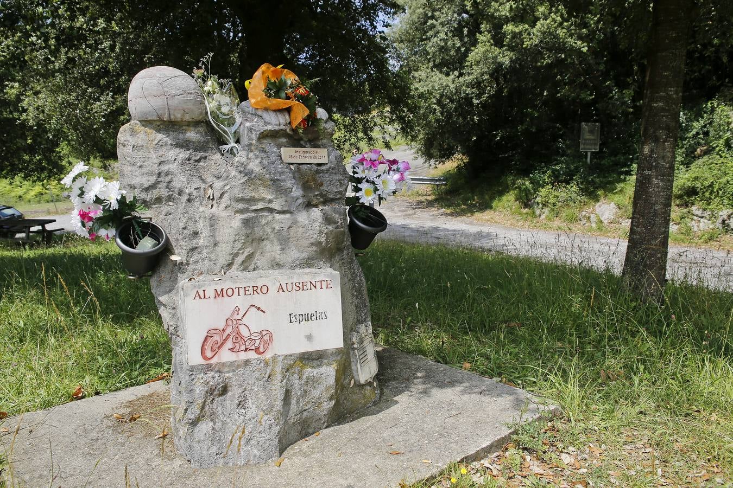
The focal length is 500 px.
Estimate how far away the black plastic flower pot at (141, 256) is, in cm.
266.0
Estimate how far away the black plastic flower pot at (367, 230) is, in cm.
330.9
